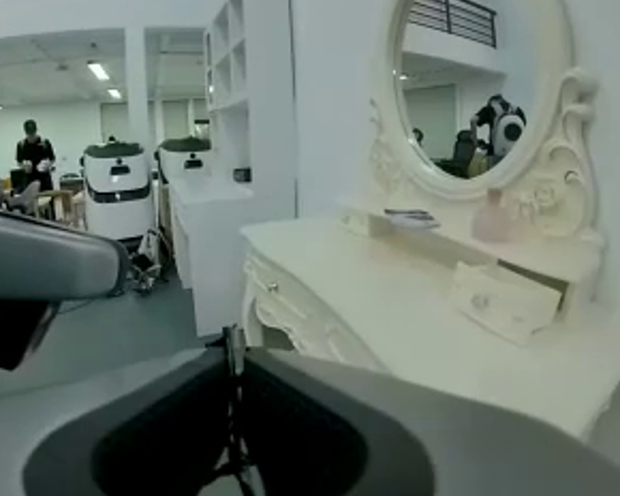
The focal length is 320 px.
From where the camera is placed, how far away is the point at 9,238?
0.085 meters

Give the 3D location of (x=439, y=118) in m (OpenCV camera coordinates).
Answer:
(0.358, -0.332, 0.819)

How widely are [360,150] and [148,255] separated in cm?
191.8

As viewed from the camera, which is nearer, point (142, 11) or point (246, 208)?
point (246, 208)

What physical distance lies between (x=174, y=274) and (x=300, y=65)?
5.870ft

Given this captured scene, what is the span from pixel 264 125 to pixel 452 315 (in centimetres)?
127.9

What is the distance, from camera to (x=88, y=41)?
281.9 cm

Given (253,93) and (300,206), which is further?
(300,206)

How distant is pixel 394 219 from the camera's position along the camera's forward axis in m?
0.802

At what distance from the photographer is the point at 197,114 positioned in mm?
4684

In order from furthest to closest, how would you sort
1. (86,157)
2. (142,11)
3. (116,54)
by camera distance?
(116,54), (142,11), (86,157)

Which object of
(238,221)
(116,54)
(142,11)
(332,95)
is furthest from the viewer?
(116,54)

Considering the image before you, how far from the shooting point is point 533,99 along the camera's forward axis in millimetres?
578

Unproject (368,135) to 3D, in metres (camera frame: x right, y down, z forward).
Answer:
(0.212, -0.378, 1.078)

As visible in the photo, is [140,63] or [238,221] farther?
[140,63]

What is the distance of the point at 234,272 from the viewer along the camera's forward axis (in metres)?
1.675

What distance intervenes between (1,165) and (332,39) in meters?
5.837

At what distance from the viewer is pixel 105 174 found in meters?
2.219

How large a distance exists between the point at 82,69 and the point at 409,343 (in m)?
5.345

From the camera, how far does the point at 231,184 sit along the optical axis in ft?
6.432

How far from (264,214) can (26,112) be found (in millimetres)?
5242

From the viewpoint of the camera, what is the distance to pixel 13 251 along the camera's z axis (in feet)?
0.286

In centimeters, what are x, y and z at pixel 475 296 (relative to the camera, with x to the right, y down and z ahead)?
(27.3, 8.4, 53.3)
